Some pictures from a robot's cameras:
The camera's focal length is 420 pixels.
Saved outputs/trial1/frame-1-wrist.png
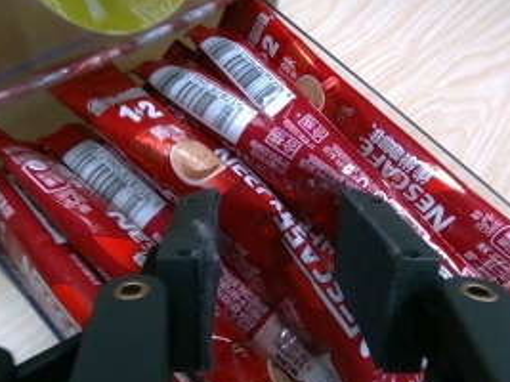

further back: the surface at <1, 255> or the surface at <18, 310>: the surface at <18, 310>
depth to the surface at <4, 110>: 111 mm
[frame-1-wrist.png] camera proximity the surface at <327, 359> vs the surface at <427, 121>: the surface at <327, 359>
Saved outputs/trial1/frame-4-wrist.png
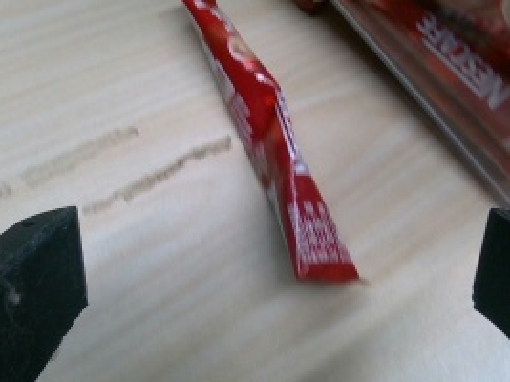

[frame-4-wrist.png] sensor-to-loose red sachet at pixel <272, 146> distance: 144 mm
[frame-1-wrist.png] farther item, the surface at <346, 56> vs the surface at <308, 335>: the surface at <346, 56>
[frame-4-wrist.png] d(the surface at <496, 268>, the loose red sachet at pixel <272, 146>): 79 mm
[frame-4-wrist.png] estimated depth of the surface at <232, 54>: 167 mm
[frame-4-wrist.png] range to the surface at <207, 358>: 123 mm
